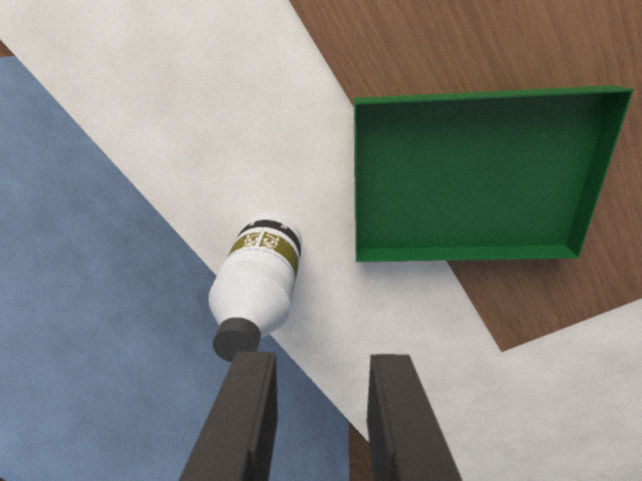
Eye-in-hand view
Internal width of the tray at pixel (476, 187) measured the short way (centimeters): 14.0cm
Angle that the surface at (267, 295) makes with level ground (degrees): 57°
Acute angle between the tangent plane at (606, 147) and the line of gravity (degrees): 0°
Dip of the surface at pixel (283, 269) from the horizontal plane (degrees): 90°
